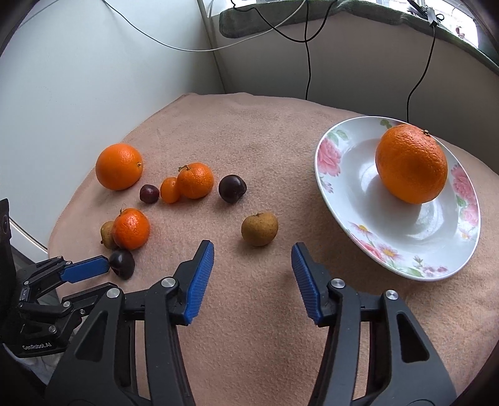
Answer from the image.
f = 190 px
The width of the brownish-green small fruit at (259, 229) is 27 mm.
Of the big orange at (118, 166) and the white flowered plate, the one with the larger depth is the big orange.
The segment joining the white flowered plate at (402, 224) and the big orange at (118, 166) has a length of 311 mm.
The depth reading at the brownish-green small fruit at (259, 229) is 134 mm.
